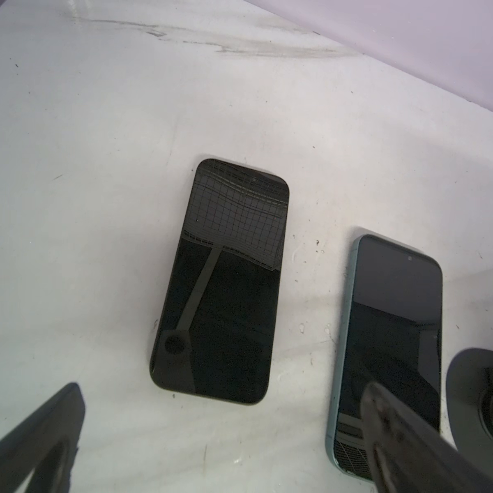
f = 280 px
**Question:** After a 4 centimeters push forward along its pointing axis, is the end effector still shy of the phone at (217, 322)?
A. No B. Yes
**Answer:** B

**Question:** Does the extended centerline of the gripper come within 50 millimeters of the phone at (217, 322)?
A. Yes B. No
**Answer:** A

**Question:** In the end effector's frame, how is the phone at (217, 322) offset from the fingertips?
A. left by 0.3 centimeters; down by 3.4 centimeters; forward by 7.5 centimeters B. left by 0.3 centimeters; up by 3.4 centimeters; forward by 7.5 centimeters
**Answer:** A

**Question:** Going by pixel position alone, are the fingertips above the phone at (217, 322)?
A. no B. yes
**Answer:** A

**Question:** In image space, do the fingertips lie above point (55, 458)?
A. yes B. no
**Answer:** A

